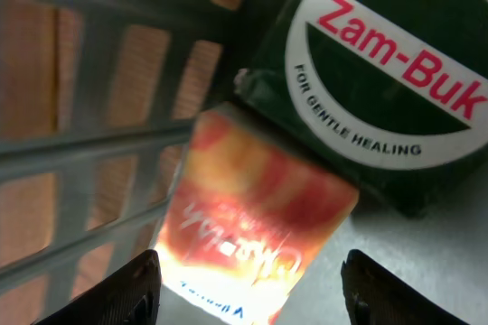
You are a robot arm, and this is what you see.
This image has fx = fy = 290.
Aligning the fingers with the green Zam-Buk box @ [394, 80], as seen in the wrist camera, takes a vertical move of 0.059 m up.
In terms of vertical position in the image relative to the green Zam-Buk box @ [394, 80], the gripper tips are further down.
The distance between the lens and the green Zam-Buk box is 0.068 m.
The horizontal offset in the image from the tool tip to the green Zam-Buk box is 0.035 m right.
